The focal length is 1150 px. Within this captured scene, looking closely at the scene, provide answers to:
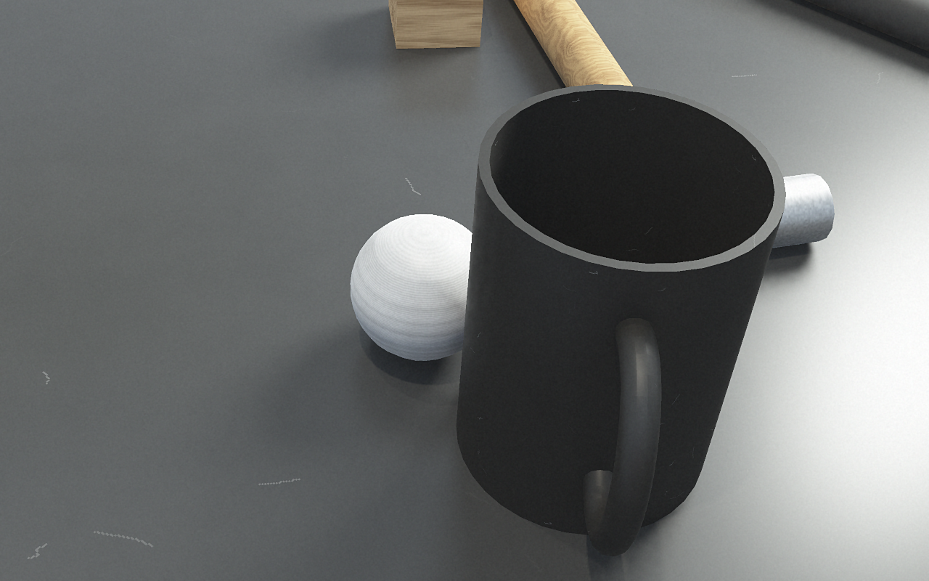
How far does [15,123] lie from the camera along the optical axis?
0.488 m

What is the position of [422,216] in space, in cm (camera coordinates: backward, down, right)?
(-38.4, -2.5, -1.4)

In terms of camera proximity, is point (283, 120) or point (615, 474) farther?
point (283, 120)

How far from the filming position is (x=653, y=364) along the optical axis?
27.7 cm

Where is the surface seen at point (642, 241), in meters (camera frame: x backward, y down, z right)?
(-0.371, -0.016, 0.057)

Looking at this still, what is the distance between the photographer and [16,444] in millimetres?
364

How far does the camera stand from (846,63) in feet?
1.851

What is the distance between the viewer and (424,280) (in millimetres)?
367

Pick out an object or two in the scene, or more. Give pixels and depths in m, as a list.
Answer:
- mug (599, 309): 0.289 m

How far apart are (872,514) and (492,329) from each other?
0.142m

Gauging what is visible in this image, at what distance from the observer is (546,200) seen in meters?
0.359

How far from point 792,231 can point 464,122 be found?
151 mm

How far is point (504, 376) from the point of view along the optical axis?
1.060 ft

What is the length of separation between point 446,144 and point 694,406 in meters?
0.210

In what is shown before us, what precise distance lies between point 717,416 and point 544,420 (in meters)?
0.059

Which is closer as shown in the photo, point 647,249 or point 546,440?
point 546,440

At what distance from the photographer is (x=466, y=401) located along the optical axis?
354mm

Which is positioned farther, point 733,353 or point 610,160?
point 610,160
